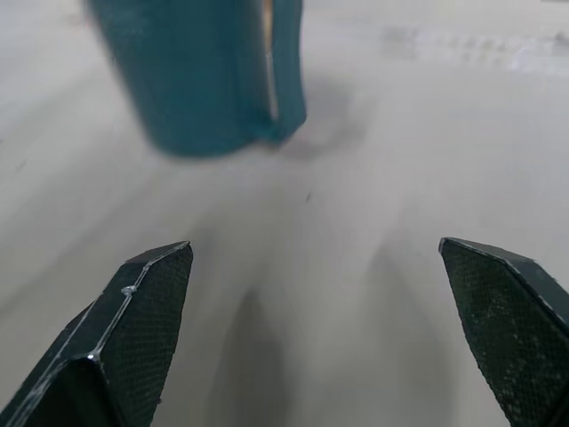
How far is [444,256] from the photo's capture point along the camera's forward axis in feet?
0.318

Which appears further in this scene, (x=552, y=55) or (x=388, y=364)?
(x=552, y=55)

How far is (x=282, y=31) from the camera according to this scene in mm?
135

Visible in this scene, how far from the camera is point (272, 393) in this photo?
10.0 centimetres

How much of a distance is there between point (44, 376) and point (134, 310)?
0.055ft

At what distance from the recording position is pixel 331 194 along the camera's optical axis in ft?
0.494

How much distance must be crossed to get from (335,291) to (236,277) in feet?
0.115

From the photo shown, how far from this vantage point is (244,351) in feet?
0.355

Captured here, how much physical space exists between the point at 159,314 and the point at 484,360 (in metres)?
0.073

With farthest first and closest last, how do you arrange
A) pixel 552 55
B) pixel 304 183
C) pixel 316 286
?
pixel 552 55
pixel 304 183
pixel 316 286

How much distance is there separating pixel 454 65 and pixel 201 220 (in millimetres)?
190

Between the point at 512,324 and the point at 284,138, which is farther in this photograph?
the point at 284,138

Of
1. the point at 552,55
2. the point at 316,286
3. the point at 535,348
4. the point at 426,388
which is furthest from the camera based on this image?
the point at 552,55

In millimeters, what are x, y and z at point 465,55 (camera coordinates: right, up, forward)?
(123, 105, 230)

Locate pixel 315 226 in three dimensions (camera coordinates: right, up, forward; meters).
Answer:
(0.014, -0.005, 0.139)

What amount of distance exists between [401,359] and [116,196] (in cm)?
13.5

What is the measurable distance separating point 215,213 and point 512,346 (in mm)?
112

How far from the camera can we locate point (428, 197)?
0.472 feet

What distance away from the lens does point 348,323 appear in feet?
0.366

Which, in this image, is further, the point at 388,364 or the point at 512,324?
the point at 388,364

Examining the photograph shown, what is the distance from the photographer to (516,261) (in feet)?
0.240

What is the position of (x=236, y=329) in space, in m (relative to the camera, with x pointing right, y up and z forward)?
(-0.014, -0.037, 0.113)

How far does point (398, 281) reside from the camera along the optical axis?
11.9 cm
